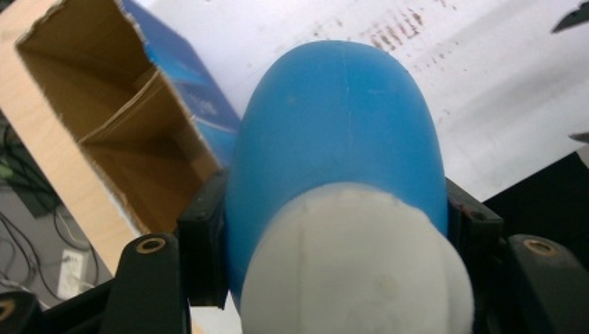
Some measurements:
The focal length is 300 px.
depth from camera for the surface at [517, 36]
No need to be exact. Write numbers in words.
thirty-seven centimetres
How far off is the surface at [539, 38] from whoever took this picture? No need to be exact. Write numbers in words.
thirty-seven centimetres
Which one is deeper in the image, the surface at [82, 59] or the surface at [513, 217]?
the surface at [513, 217]
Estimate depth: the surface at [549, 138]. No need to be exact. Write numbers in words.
thirty-nine centimetres
